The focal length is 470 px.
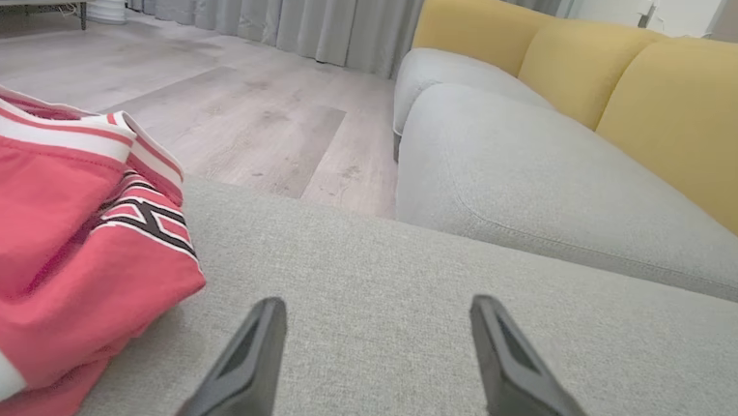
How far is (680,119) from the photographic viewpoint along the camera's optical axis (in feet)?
3.851

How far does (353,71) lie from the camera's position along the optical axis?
3620mm

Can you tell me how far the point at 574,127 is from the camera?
51.86 inches

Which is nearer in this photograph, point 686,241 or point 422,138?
point 686,241

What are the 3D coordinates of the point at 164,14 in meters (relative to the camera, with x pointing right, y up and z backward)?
(-1.459, 1.374, -3.579)

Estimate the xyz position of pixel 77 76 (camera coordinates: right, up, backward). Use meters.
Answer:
(-1.095, 0.489, -1.848)

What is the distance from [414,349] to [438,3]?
278.0 cm

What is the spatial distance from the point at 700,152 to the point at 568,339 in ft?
3.260

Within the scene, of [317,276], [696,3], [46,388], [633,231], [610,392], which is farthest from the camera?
[696,3]

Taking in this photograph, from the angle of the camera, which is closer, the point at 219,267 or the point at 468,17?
the point at 219,267

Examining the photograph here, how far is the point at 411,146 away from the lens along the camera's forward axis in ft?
4.010

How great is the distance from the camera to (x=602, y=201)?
0.708m

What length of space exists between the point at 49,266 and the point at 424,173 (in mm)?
767

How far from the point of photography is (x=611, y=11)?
8.391 feet

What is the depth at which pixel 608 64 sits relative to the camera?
1665 mm

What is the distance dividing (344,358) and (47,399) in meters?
0.129

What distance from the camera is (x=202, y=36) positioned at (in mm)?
3347

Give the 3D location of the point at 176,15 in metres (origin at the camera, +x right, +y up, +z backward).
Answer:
(-1.378, 1.361, -3.584)

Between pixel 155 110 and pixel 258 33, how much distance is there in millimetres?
2131

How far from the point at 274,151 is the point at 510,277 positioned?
1.367 metres

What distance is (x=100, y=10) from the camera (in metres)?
2.878

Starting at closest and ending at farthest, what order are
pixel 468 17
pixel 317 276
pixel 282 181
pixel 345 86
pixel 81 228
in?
1. pixel 81 228
2. pixel 317 276
3. pixel 282 181
4. pixel 468 17
5. pixel 345 86

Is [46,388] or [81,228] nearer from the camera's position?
[46,388]
